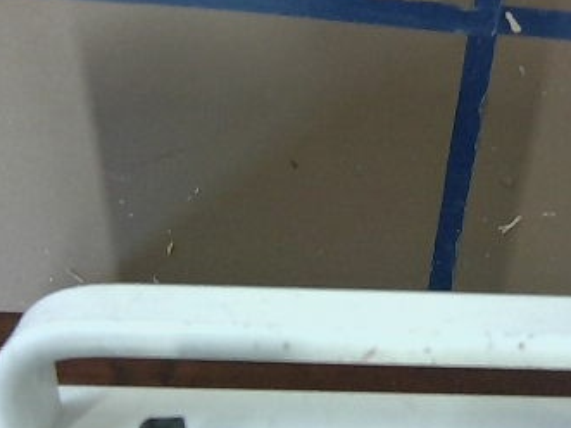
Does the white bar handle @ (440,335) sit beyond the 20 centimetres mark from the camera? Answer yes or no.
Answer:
No.
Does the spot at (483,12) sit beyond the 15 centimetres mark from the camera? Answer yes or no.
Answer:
Yes.
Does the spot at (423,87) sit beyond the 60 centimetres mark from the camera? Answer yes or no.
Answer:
No.
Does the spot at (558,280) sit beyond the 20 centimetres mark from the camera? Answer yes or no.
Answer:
Yes.
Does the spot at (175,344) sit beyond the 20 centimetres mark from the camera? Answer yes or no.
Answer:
No.
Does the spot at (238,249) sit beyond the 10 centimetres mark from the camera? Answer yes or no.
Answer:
Yes.
